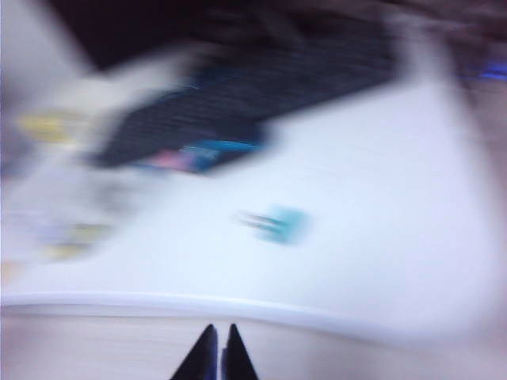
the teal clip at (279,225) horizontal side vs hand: Right
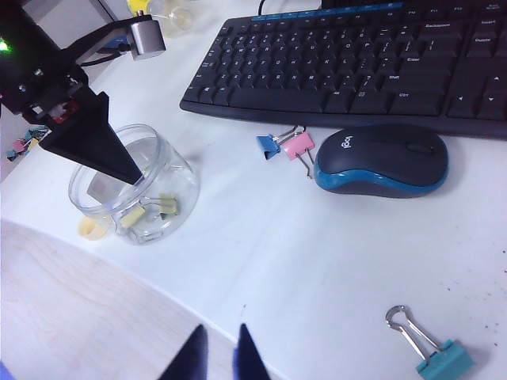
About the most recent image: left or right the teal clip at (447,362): Right
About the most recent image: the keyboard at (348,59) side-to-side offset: Right: 8.9 cm
